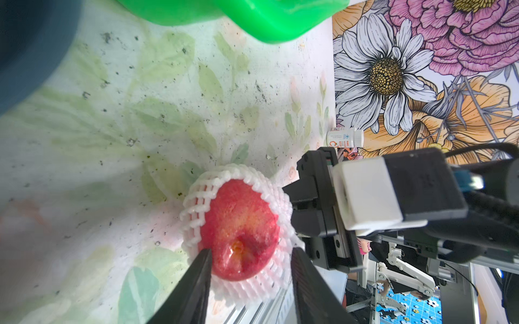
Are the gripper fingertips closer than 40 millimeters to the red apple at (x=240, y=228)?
Yes

